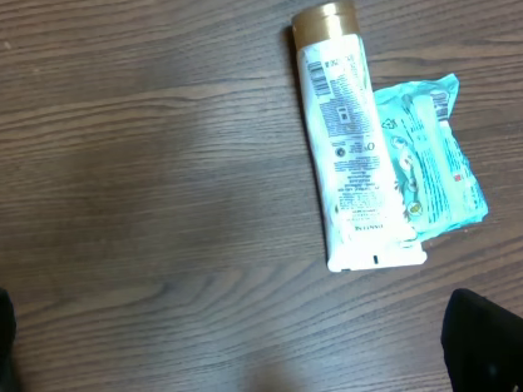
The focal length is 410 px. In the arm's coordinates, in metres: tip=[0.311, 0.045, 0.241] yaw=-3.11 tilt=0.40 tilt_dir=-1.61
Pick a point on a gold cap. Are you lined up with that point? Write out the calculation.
Gold cap: pixel (326, 21)
Going straight down, the gripper lands at: (211, 191)
Error right in the picture ≈ 0.082 m
Error up in the picture ≈ 0.128 m
Picture right, in the arm's axes = (cos(yaw), sin(yaw)) = (cos(-3.11), sin(-3.11)) = (-1.000, -0.032)
Picture up, in the arm's axes = (-sin(yaw), cos(yaw)) = (0.032, -1.000)
Move = error right * picture right + error up * picture up = 0.082 * (-1.000, -0.032) + 0.128 * (0.032, -1.000) = (-0.078, -0.131) m
New position = tip + move = (0.311, 0.045) + (-0.078, -0.131) = (0.233, -0.086) m
Length of the move = sqrt((-0.078)^2 + (-0.131)^2) = 0.152 m
Lined up (within 0.02 m)? 0.152 >= 0.02, so no
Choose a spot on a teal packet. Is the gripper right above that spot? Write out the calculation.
Teal packet: pixel (438, 184)
Going straight down, the gripper lands at: (211, 191)
Error right in the picture ≈ 0.177 m
Error up in the picture ≈ 0.009 m
Picture right, in the arm's axes = (cos(yaw), sin(yaw)) = (cos(-3.11), sin(-3.11)) = (-1.000, -0.032)
Picture up, in the arm's axes = (-sin(yaw), cos(yaw)) = (0.032, -1.000)
Move = error right * picture right + error up * picture up = 0.177 * (-1.000, -0.032) + 0.009 * (0.032, -1.000) = (-0.177, -0.015) m
New position = tip + move = (0.311, 0.045) + (-0.177, -0.015) = (0.134, 0.030) m
Length of the move = sqrt((-0.177)^2 + (-0.015)^2) = 0.178 m
Lined up (within 0.02 m)? 0.178 >= 0.02, so no
